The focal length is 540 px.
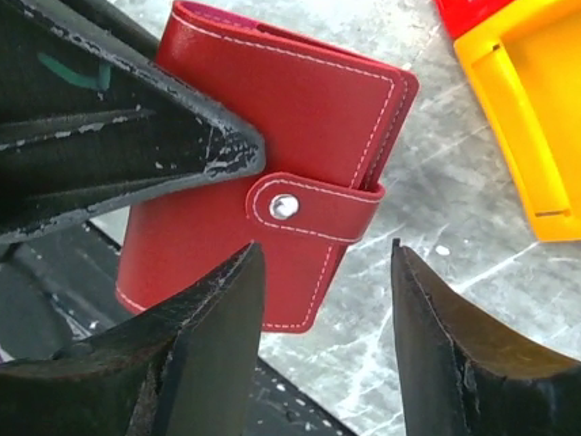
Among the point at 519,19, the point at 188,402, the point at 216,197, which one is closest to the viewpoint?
the point at 188,402

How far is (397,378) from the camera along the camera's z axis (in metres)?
0.35

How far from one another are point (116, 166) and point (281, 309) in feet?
0.26

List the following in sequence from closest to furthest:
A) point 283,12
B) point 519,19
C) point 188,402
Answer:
point 188,402, point 519,19, point 283,12

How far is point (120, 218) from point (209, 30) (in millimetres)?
264

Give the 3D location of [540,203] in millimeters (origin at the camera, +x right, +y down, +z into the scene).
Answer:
(132, -8, 270)

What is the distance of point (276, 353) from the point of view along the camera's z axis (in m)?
0.37

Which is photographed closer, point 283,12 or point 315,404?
point 283,12

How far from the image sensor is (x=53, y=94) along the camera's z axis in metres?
0.14

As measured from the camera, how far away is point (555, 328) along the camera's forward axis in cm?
31.3

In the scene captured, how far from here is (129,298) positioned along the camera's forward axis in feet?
0.63

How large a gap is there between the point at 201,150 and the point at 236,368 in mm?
66

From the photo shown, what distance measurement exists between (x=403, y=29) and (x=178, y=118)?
21.0cm

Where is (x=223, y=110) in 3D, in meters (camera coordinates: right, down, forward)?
(-0.019, -0.031, 0.154)

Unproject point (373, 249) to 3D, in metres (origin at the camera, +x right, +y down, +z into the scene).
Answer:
(0.053, 0.020, 0.337)

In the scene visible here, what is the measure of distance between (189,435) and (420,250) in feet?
0.86

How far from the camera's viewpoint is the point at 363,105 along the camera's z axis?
0.532 feet

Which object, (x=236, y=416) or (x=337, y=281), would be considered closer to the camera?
(x=236, y=416)

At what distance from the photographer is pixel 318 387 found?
14.22 inches

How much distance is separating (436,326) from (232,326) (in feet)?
0.14

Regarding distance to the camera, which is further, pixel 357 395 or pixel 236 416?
pixel 357 395

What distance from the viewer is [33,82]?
13.6 cm

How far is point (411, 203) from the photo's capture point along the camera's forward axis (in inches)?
12.85
